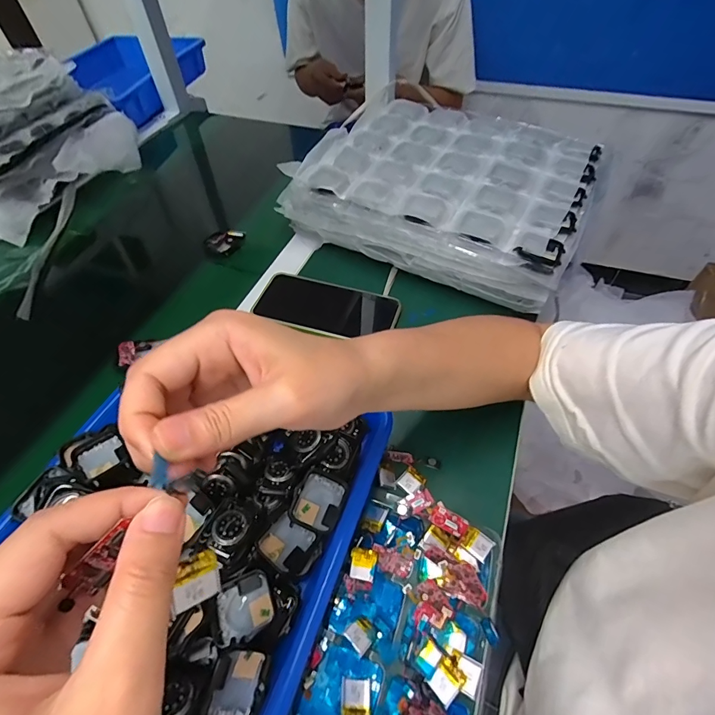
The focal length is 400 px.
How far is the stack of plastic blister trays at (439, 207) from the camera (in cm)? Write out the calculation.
Edges: (304, 157), (574, 254)
Physical size ≈ 36.4 cm
Size in pixels = √((574 - 304)² + (254 - 157)²) = 287 px
Depth = focal length × physical size / size in pixels = 400 × 36.4 / 287 = 50.7 cm
